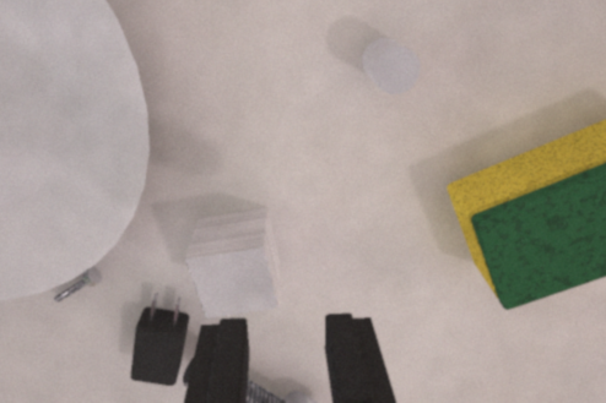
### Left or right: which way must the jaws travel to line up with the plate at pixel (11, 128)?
left

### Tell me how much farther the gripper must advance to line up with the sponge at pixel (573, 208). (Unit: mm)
roughly 48 mm

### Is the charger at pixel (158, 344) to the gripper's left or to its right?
left

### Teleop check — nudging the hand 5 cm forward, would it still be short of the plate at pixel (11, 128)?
yes

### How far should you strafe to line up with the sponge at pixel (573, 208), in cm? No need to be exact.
right 12 cm

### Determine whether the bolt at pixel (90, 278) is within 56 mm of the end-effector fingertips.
no

